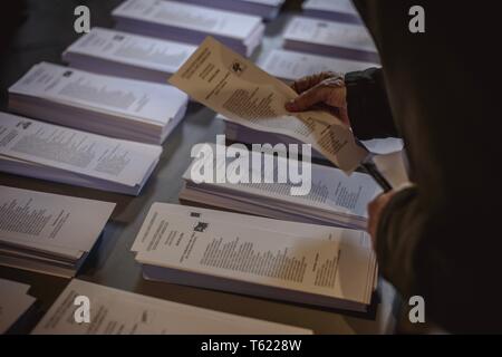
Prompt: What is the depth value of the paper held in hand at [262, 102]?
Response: 41.6 inches

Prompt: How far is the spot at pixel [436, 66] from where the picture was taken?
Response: 31.7 inches

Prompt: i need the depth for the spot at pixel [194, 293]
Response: 35.8 inches

